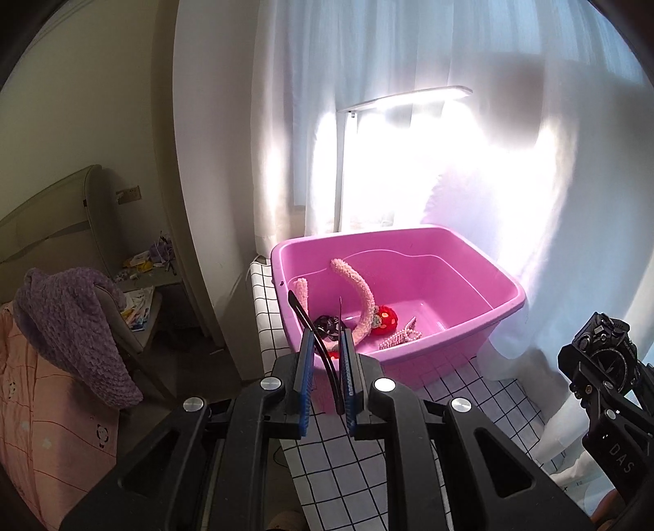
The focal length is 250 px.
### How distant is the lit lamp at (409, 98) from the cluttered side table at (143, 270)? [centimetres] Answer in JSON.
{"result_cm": 145.7}

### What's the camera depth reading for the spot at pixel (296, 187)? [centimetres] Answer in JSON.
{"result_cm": 67.0}

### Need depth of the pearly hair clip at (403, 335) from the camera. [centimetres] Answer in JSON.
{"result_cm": 44.0}

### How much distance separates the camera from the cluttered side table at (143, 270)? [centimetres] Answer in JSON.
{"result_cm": 114.3}

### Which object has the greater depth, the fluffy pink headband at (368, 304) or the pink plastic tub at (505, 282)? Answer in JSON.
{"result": "fluffy pink headband"}

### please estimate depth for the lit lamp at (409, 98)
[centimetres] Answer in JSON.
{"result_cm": 36.3}

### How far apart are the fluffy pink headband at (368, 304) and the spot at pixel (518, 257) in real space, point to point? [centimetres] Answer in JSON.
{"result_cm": 27.6}

